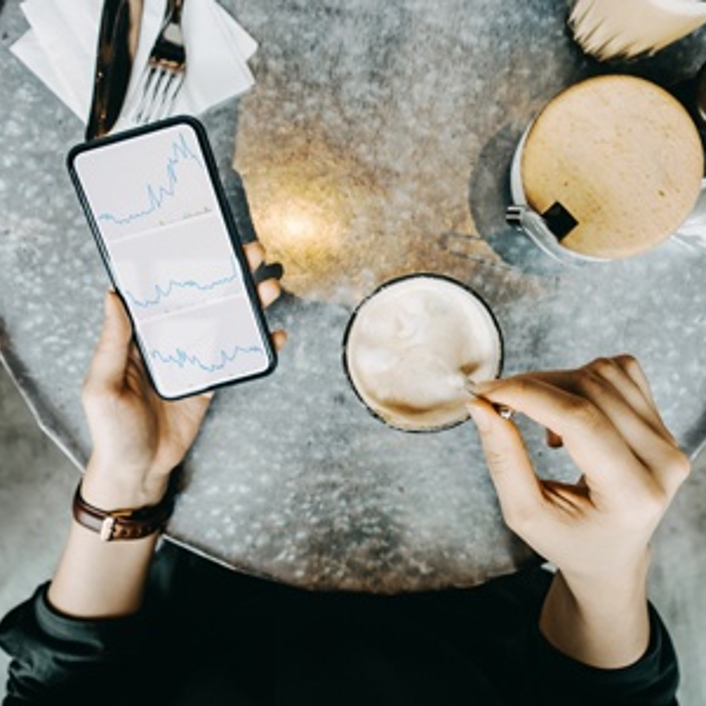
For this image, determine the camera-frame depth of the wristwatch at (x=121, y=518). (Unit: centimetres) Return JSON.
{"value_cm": 60.5}
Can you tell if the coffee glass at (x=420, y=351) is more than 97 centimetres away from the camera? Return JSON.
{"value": false}
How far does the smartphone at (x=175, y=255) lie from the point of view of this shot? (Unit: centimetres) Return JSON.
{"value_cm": 54.1}
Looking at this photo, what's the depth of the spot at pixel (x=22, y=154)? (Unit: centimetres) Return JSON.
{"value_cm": 59.3}
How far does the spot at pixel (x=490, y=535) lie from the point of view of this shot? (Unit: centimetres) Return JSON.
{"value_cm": 61.7}
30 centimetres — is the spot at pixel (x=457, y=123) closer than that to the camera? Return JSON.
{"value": false}
